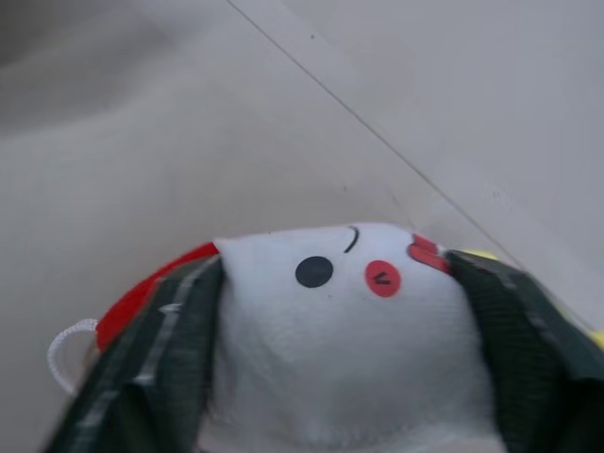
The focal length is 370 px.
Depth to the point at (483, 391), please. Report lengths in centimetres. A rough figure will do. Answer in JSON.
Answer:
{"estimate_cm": 7}
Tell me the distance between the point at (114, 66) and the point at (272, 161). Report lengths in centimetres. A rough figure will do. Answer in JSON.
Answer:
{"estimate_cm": 8}
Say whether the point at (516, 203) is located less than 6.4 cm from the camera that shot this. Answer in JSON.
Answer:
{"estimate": false}
